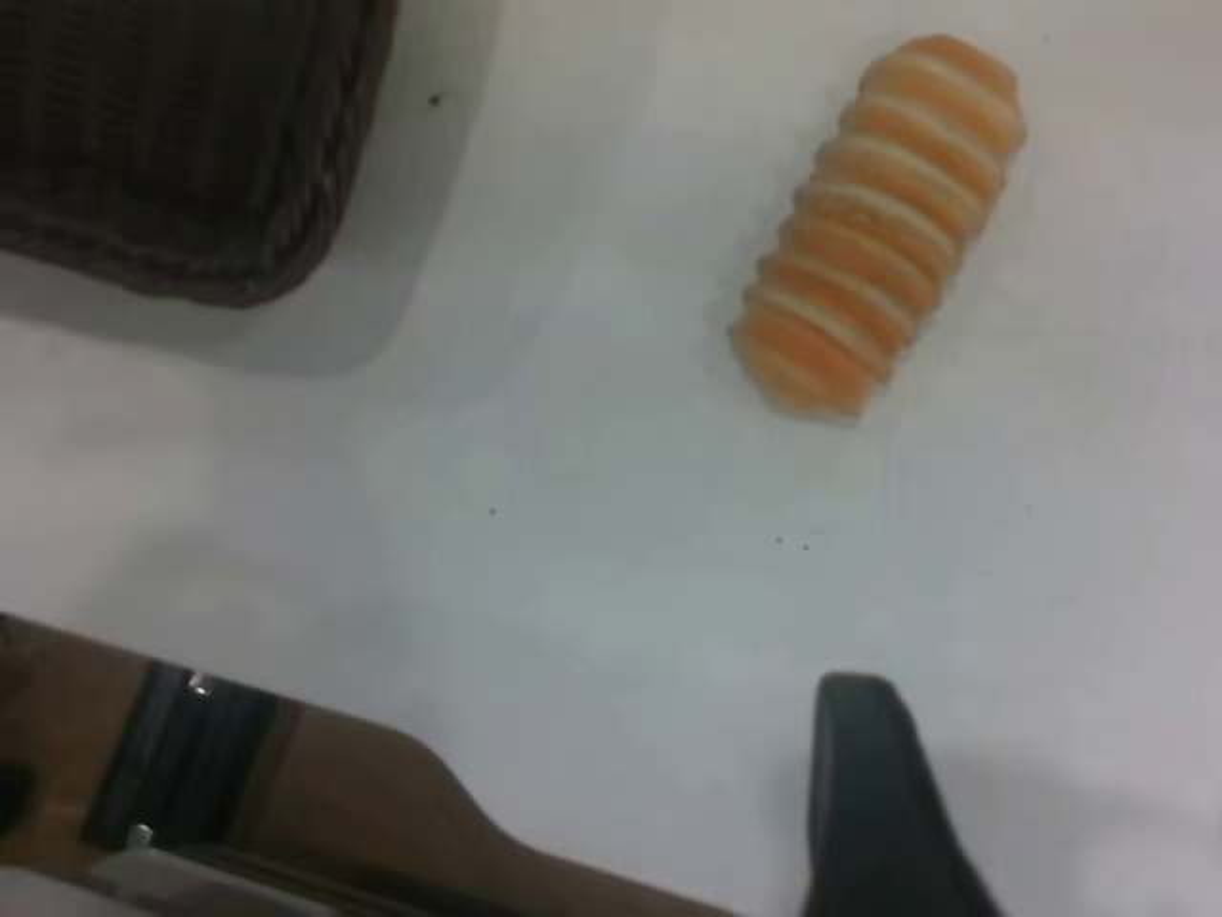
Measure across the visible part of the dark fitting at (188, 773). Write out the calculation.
Real size: about 14.9 cm
Opposite edges: (119, 744), (239, 794)
Apparent size = sqrt((239 - 119)^2 + (794 - 744)^2) = 130 px
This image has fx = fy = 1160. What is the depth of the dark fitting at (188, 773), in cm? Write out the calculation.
Depth = focal length * real size / apparent size = 1160 * 14.9 / 130 = 133.0 cm
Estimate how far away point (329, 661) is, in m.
0.428
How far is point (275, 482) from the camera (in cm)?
44.7
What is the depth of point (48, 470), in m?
0.458
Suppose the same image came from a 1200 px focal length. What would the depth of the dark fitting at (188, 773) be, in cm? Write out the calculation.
Depth = focal length * real size / apparent size = 1200 * 14.9 / 130 = 137.5 cm
